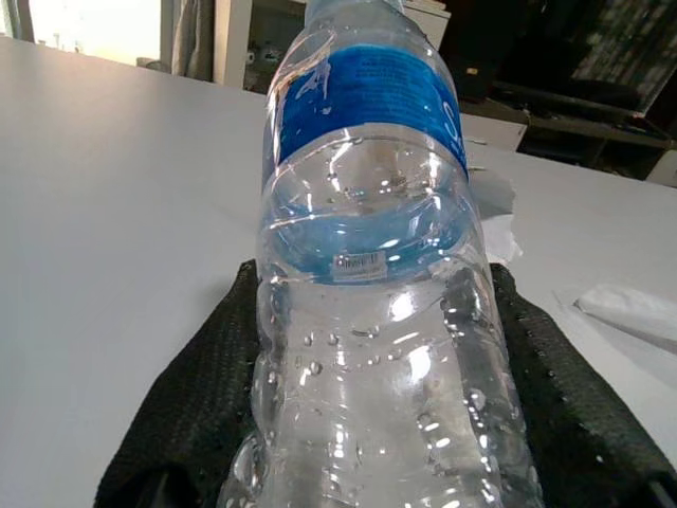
The scene depth at the point at (182, 377) is 0.064 m.
Of the two, the point at (342, 84) and the point at (240, 367), the farther is the point at (342, 84).
As far as I can tell, the point at (88, 100) is 0.476 m from the camera.
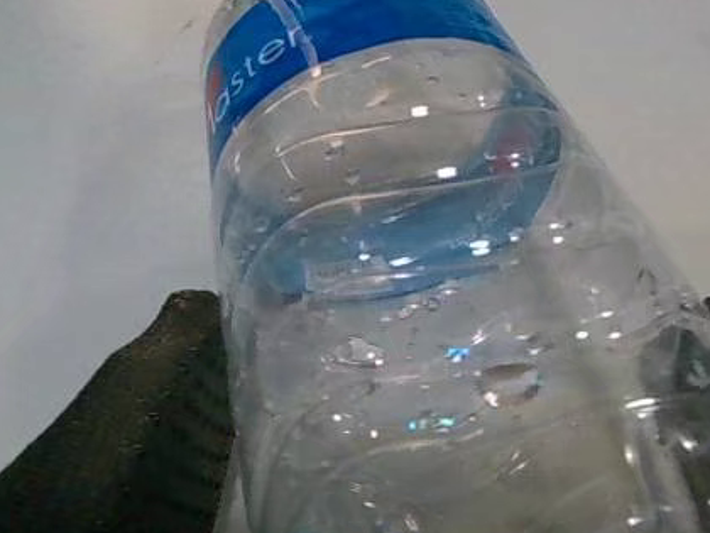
The scene depth at the point at (58, 93) is 0.162 m.
Of the two, the point at (350, 114) and the point at (87, 469), the farther is the point at (350, 114).
As far as I can tell, the point at (293, 102) is 0.091 m from the camera.
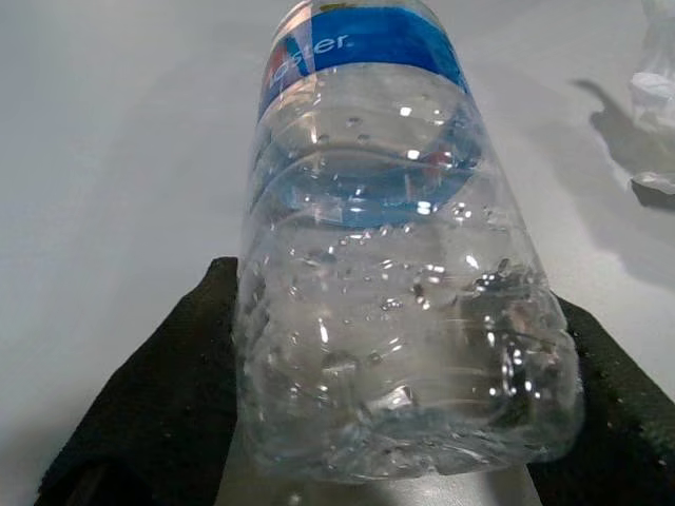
The scene depth at the point at (533, 408) is 0.060 m.
As far as I can tell, the point at (567, 315) is 0.072 m from the camera.
